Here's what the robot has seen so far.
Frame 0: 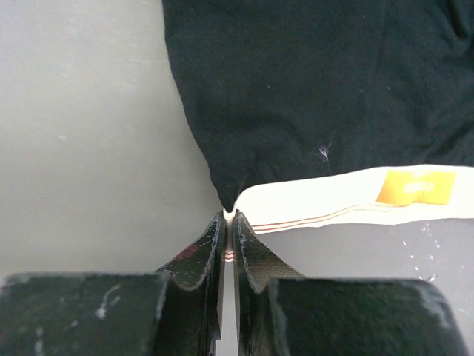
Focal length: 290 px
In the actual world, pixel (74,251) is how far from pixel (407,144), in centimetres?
19.3
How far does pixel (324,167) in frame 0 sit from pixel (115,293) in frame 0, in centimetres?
14.2
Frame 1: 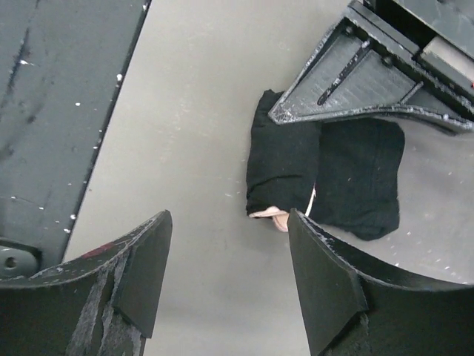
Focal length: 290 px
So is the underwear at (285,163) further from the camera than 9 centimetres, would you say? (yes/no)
Yes.
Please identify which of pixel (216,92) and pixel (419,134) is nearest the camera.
pixel (216,92)
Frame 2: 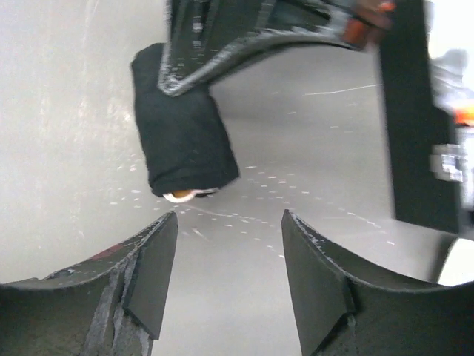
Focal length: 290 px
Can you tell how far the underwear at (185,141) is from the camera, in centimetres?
17.7
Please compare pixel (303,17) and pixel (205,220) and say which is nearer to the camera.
pixel (303,17)
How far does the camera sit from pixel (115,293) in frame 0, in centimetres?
3.3
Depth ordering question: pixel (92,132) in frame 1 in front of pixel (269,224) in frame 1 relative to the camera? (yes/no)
Yes.
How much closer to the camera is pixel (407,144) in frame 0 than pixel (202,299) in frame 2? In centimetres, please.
9.7
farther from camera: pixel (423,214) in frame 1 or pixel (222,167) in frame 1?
pixel (423,214) in frame 1
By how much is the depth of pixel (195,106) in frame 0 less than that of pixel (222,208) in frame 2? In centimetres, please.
12.4
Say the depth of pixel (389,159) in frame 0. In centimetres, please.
16.7
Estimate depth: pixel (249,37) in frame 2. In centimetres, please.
13.4
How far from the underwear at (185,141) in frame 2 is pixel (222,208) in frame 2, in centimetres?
10.1
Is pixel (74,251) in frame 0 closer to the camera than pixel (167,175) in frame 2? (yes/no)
Yes.
